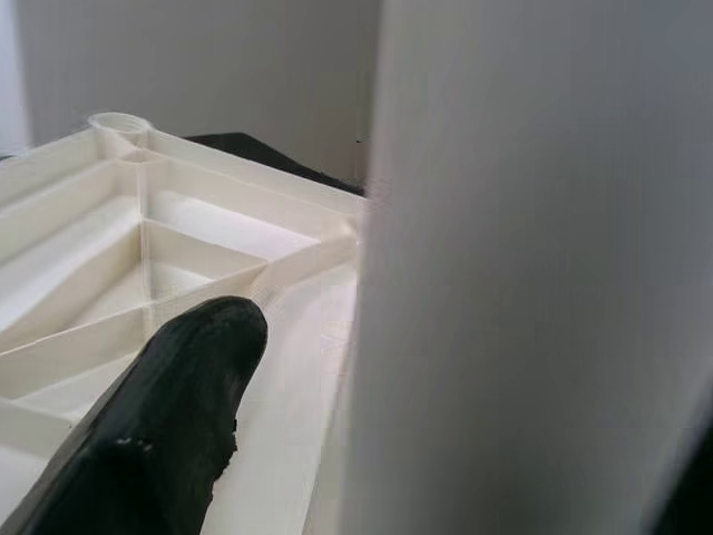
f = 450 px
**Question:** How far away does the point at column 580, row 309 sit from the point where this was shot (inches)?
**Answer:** Maybe 3.0 inches.

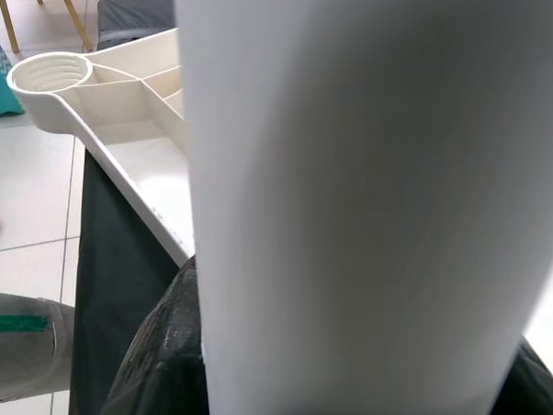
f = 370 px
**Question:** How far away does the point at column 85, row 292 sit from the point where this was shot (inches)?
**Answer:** Maybe 8.1 inches.

